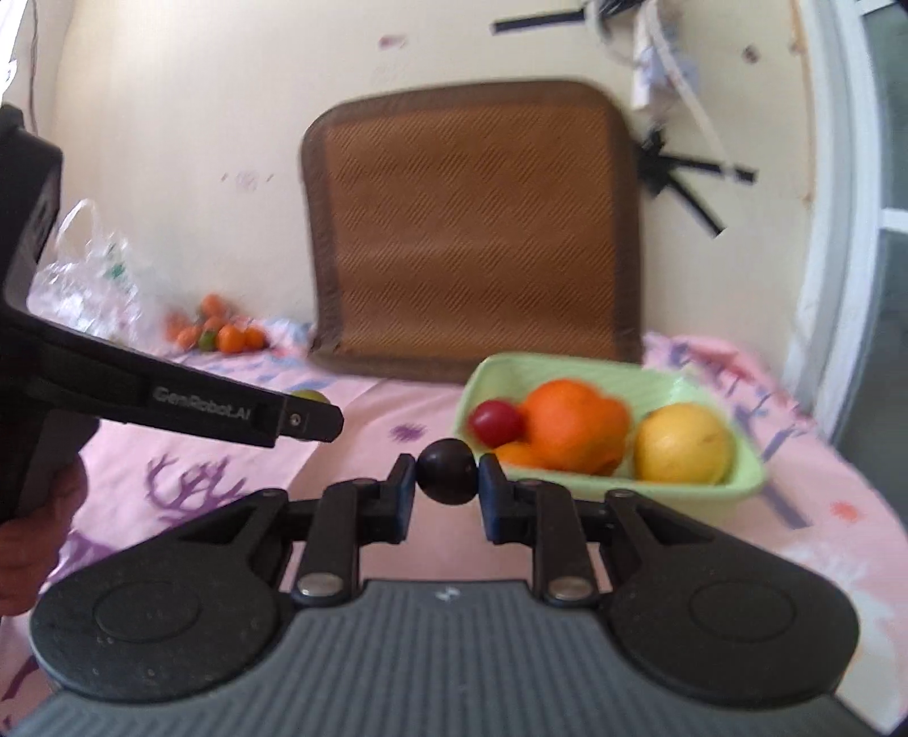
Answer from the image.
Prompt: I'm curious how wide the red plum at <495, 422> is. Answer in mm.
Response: approximately 30 mm

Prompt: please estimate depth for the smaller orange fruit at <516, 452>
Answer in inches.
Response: approximately 8.3 in

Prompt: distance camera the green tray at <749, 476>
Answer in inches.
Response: approximately 6.8 in

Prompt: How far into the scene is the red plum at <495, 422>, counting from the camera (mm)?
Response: approximately 226 mm

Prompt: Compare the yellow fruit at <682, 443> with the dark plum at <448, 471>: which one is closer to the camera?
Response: the dark plum

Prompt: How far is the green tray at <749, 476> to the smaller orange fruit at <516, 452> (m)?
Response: approximately 0.130 m

